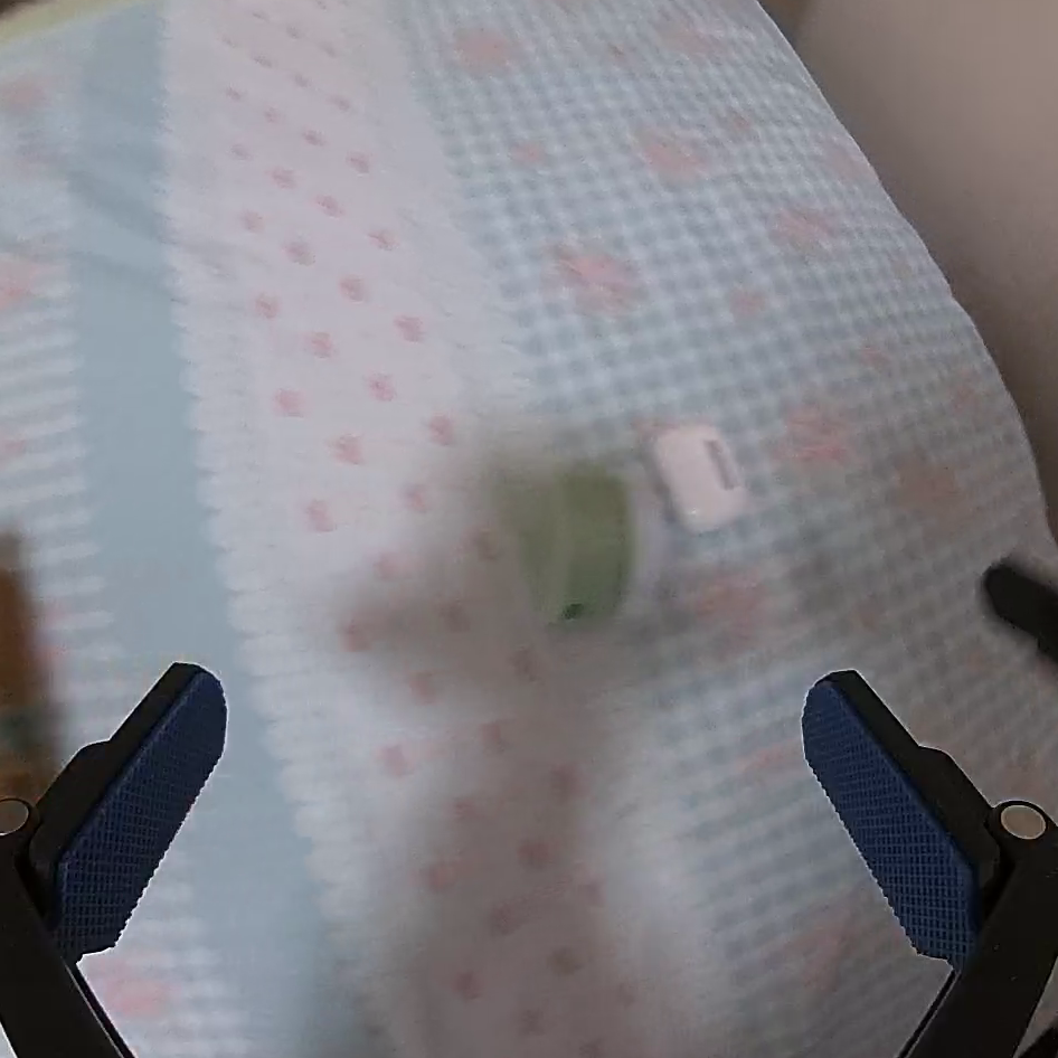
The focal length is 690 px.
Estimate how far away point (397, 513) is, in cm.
27.4
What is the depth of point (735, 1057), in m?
0.213
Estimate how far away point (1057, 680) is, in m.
0.289
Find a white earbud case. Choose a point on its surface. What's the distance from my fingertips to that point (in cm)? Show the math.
Where the fingertips would meet: at (516, 663), depth: about 13.1 cm
White earbud case: at (698, 478), depth: about 29.1 cm
Ahead = object depth - fingertip depth = 29.1 - 13.1 = 16.0 cm
Right of the fingertips: about 7.8 cm
Down from the fingertips: about -3.7 cm
Distance = sqrt(ahead^2 + right^2 + down^2) = sqrt(16.0^2 + 7.8^2 + (-3.7)^2) = 18.2 cm
